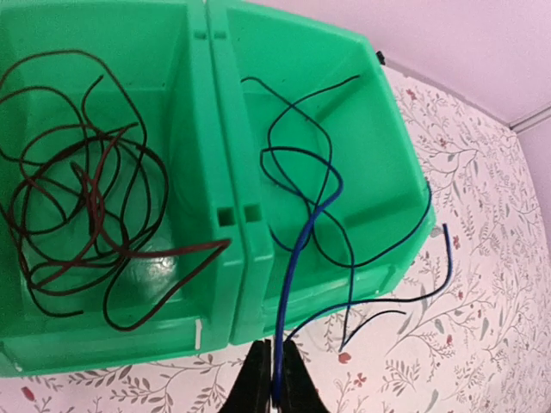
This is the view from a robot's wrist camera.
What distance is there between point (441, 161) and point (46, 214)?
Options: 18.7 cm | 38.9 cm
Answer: 38.9 cm
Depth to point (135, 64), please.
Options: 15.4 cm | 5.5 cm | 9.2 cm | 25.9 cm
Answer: 15.4 cm
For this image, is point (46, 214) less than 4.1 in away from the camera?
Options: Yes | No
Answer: No
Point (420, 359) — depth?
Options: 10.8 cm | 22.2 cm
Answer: 22.2 cm
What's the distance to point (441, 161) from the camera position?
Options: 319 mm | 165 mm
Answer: 319 mm
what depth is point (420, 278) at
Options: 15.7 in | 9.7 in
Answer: 9.7 in
